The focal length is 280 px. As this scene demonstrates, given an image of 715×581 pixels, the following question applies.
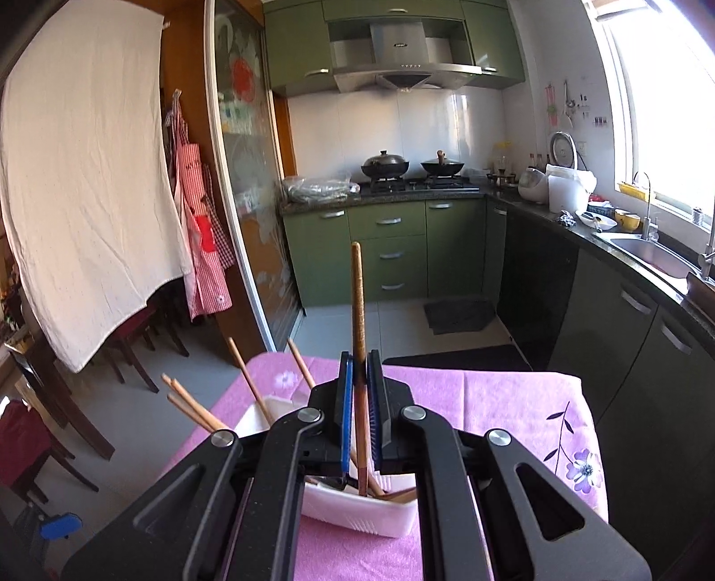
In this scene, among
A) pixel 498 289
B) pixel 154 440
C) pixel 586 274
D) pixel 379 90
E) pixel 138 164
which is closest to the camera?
pixel 586 274

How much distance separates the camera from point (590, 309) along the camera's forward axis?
0.671 meters

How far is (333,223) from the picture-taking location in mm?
1620

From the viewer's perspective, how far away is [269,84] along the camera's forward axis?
1.336m

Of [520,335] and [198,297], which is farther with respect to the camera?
[520,335]

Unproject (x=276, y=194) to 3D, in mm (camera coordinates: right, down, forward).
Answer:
(-495, -630, 1603)

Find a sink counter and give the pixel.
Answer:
(648, 255)

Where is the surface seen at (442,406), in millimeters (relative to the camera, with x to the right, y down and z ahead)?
(124, 157, 354)

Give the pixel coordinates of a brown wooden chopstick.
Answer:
[358,304]

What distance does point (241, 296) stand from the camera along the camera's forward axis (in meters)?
1.208

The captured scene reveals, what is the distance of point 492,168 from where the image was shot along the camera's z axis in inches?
70.40

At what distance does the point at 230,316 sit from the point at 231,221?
19.64 inches

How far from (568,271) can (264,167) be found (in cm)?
159.3

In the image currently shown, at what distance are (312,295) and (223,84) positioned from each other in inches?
56.49

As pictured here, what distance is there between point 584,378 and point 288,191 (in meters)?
1.794

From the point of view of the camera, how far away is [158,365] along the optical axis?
157.6cm

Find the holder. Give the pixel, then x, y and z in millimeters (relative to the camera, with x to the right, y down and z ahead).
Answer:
(358, 507), at (2, 139, 140)

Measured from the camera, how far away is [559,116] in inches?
42.31

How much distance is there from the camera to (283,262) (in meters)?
1.687

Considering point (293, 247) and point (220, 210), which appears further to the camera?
point (293, 247)
